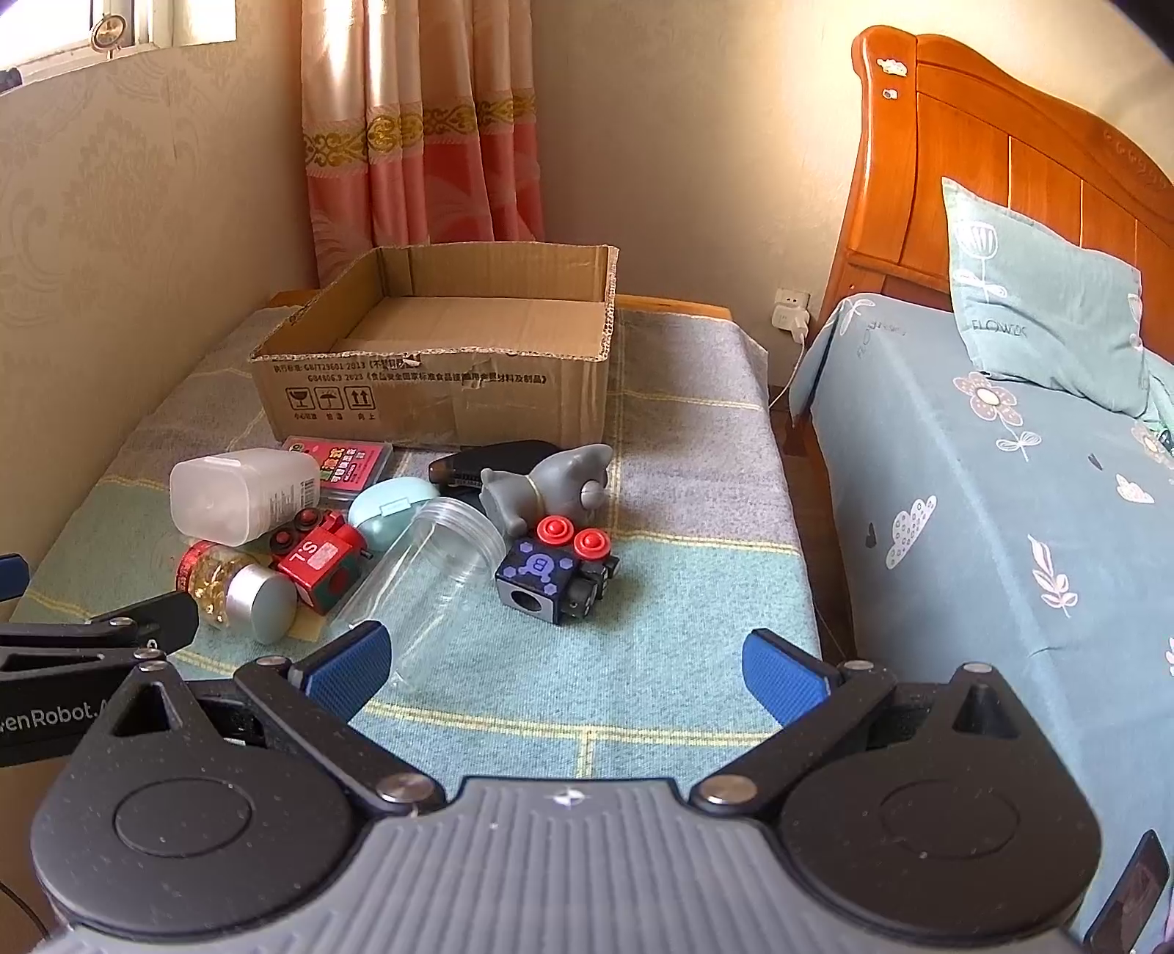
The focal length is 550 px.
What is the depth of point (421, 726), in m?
0.239
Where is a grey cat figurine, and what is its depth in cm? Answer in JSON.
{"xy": [569, 481], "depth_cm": 29.6}
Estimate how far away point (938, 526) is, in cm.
58.4
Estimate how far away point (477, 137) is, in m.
0.692
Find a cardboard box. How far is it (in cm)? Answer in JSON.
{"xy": [438, 359], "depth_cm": 32.2}
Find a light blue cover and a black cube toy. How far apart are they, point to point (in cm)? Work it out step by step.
Light blue cover: pixel (1004, 521), depth ≈ 49.4 cm
Black cube toy: pixel (552, 574), depth ≈ 27.0 cm
Offset in the image plane ≈ 53.0 cm
Depth offset = 49.4 − 27.0 = 22.4 cm
Total distance = √(offset in the image plane² + depth offset²) = √(53.0² + 22.4²) = 57.5 cm
